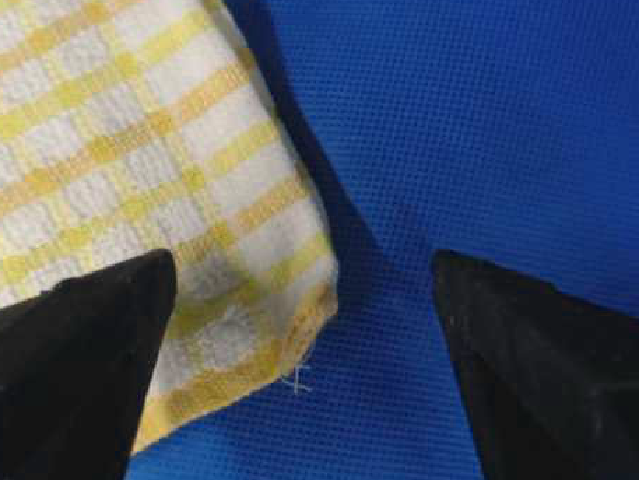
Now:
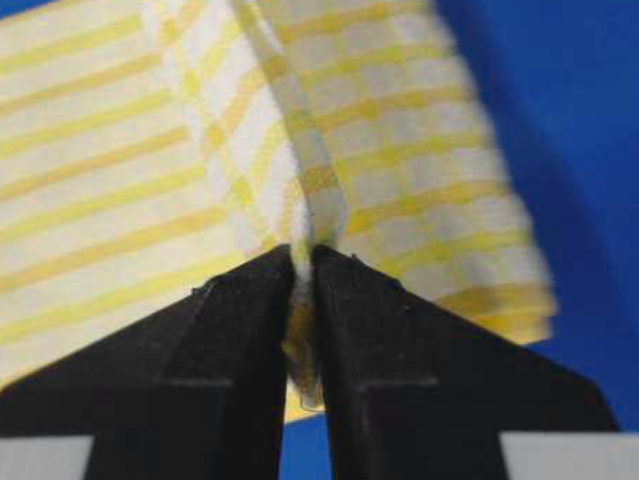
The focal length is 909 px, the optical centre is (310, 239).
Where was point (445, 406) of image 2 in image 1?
on the gripper
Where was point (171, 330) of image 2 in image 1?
on the gripper
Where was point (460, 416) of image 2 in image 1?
on the gripper
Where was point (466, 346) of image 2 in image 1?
on the gripper
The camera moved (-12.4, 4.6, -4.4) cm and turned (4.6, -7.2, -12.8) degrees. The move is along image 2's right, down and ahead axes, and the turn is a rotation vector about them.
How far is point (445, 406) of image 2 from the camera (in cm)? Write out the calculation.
In image 1: it moves with the camera, so can't triangulate
Depth ≈ 8.4 cm
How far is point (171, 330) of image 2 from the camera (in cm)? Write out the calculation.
In image 1: it moves with the camera, so can't triangulate
Depth ≈ 10.5 cm
